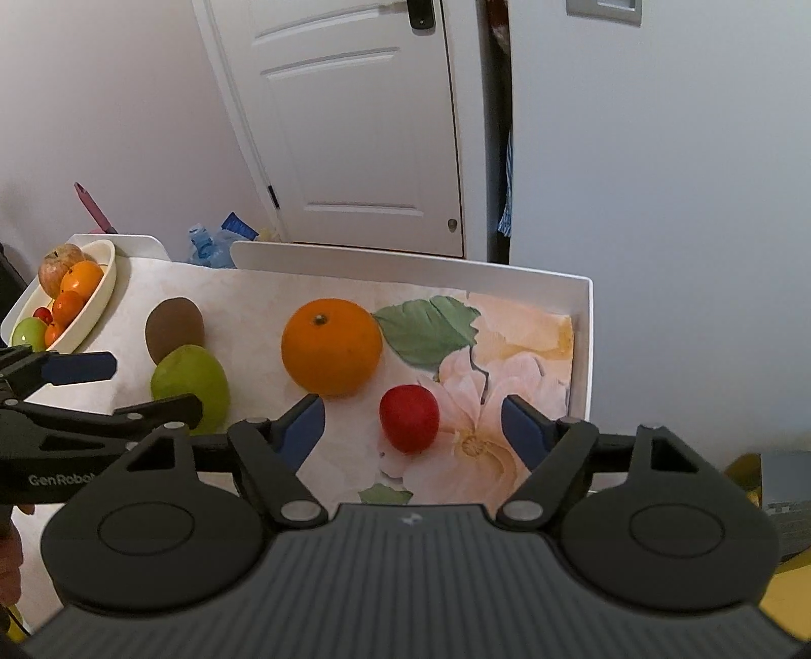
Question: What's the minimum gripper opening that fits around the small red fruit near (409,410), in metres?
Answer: Around 0.030 m across.

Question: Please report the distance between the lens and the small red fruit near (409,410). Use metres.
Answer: 0.180 m, roughly.

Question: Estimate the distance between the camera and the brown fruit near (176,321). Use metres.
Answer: Approximately 0.236 m.

